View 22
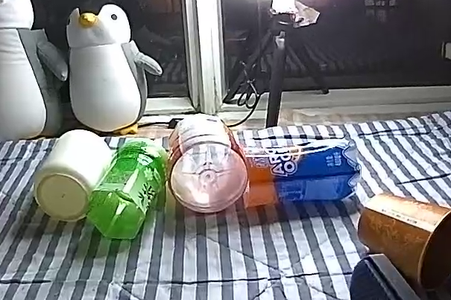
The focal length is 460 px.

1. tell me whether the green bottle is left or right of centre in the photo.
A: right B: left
B
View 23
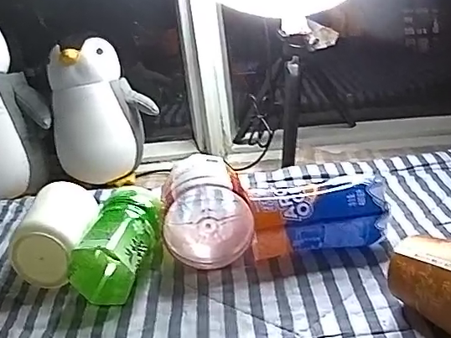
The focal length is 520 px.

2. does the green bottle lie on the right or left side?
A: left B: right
A
